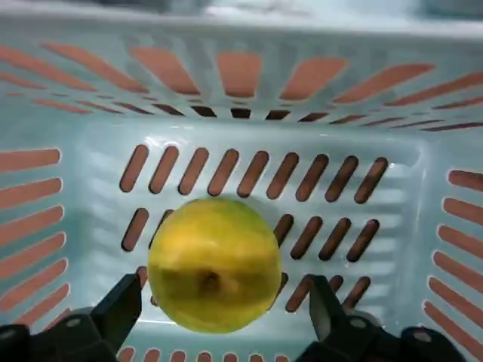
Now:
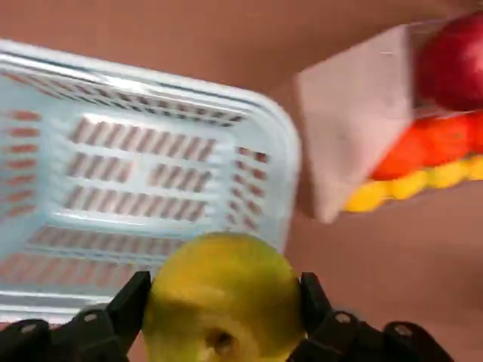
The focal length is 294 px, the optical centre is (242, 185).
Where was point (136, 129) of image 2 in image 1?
[236, 154]
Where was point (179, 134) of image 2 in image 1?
[317, 156]
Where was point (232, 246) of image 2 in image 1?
moved
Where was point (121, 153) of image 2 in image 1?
hidden
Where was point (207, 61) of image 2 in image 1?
out of view
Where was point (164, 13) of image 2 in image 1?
out of view
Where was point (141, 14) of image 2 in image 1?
out of view
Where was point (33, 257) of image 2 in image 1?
out of view
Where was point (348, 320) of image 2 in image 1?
on the gripper
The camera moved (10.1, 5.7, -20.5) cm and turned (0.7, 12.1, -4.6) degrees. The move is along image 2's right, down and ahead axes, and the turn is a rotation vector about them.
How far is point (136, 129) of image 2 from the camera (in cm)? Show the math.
Same point in image 1: (236, 154)
Lens distortion: small
Corrected for the turn = (236, 154) rotated by (-0.7, -12.1, 4.6) degrees = (175, 154)
Disparity in x = 175 - 136 = 39 px
Pixels from centre = 175 - 242 = -67 px
Depth = (focal length * move right - pixels from centre * move ahead) / disparity = (294 * 10.1 - (-67) * (-20.5)) / 39 = (2969.4 - 1373.5) / 39 = 1595.9 / 39 = 40.9 cm
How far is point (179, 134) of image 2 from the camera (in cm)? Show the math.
Same point in image 1: (317, 156)
Lens distortion: small
Corrected for the turn = (317, 156) rotated by (-0.7, -12.1, 4.6) degrees = (255, 164)
Disparity in x = 255 - 179 = 76 px
Pixels from centre = 255 - 242 = 13 px
Depth = (focal length * move right - pixels from centre * move ahead) / disparity = (294 * 10.1 - 13 * (-20.5)) / 76 = (2969.4 - (-266.5)) / 76 = 3235.9 / 76 = 42.6 cm
